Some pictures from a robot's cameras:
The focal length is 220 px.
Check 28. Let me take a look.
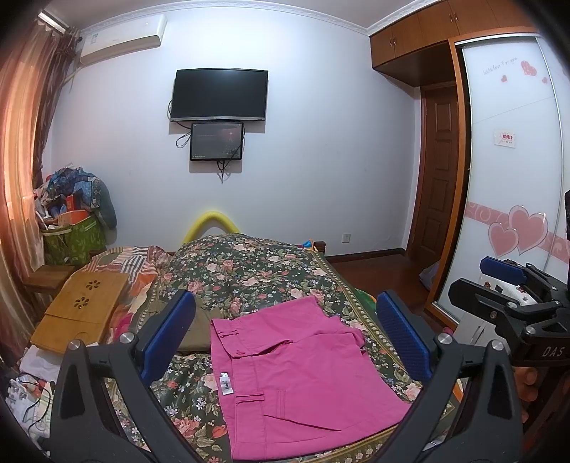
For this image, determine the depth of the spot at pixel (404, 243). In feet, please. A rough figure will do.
8

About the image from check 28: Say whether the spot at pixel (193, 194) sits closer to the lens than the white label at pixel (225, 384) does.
Nope.

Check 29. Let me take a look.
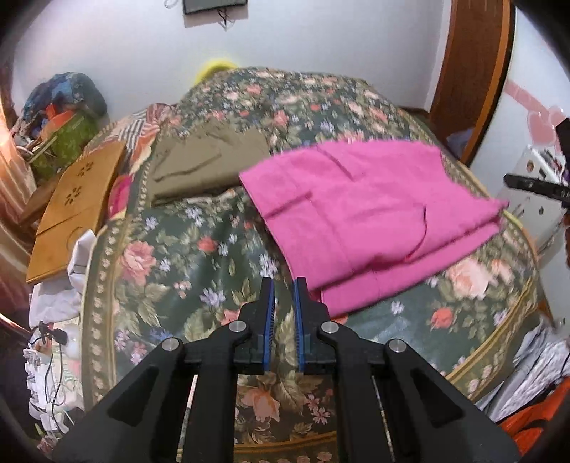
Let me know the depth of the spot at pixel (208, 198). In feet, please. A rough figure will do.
1

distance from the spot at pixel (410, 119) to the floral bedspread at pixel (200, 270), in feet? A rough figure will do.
2

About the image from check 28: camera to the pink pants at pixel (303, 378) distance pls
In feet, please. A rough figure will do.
1

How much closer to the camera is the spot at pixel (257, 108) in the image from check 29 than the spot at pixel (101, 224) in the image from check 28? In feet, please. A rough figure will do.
3

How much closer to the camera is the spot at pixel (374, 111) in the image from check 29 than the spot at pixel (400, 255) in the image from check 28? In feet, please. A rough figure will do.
6

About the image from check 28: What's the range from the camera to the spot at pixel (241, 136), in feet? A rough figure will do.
5

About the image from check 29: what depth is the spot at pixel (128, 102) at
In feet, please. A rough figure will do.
3

